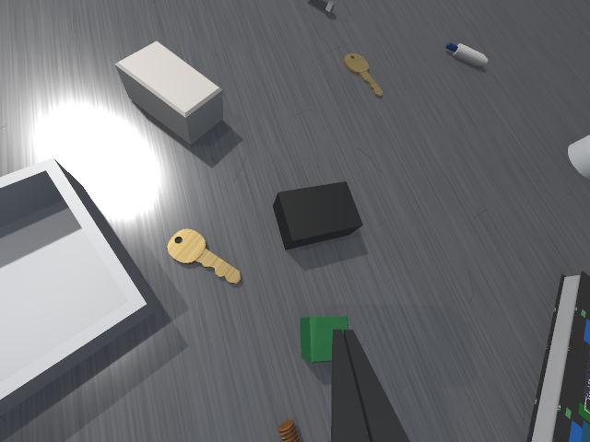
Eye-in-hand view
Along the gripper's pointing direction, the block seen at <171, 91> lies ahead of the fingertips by 7 centimeters.
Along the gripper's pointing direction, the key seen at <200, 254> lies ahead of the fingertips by 4 centimeters.
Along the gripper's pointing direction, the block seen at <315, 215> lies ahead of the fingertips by 5 centimeters.
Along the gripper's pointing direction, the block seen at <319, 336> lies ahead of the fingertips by 1 centimeter.
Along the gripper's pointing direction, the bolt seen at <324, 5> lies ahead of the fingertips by 20 centimeters.
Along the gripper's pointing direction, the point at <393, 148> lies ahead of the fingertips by 12 centimeters.
